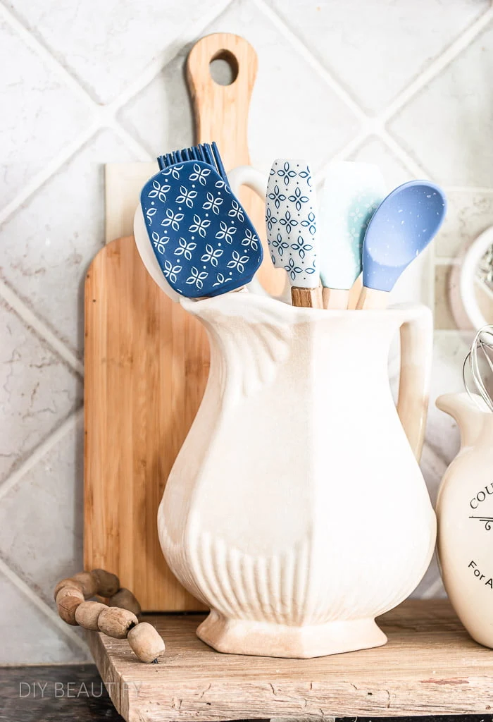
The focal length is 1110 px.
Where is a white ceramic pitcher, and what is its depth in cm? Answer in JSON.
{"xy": [303, 477], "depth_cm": 77.1}
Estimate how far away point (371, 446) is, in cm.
79.9
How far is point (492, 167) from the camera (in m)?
1.041
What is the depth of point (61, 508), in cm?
96.4
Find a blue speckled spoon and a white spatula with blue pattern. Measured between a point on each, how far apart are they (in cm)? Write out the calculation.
Blue speckled spoon: pixel (398, 237), depth ~ 81.6 cm
White spatula with blue pattern: pixel (294, 229), depth ~ 78.2 cm
Difference in the image plane ~ 7.8 cm
Depth difference = 81.6 - 78.2 = 3.4 cm
Total distance = sqrt(difference in the image plane**2 + depth difference**2) = sqrt(7.8**2 + 3.4**2) = 8.5 cm
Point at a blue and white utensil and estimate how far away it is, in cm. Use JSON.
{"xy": [197, 226], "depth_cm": 80.1}
